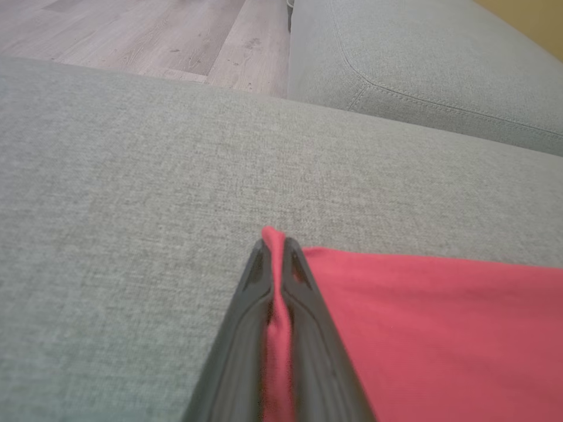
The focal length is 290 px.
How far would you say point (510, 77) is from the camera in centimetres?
40.3

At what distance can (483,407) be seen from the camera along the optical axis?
76 mm

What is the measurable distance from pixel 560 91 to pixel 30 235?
617 millimetres

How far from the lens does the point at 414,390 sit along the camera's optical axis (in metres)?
0.076

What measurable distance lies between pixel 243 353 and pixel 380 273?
0.058 meters

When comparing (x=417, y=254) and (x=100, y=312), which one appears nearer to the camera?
(x=100, y=312)

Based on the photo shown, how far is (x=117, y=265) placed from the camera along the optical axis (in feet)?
0.287

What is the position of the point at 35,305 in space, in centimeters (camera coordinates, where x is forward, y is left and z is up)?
(7.5, 6.9, -2.6)

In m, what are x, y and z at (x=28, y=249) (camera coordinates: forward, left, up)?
(0.086, 0.080, -0.012)

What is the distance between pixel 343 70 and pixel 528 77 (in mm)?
279

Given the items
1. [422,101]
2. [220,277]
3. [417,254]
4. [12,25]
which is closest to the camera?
[220,277]

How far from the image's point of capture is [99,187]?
0.356 ft

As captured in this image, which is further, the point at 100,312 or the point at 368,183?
the point at 368,183

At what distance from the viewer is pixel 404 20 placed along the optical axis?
0.466 m

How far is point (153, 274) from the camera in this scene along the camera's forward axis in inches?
3.47

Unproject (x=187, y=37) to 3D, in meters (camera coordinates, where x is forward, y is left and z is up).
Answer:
(1.135, 0.367, 0.684)

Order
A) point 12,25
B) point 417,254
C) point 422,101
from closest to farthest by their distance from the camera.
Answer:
point 417,254
point 422,101
point 12,25

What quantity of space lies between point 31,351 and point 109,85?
15.8 cm

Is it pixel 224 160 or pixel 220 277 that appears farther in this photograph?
pixel 224 160

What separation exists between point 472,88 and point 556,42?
592 mm

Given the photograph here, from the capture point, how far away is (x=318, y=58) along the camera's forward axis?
46.1cm

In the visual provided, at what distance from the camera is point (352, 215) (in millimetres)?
123

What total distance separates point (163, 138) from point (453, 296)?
14.0 cm
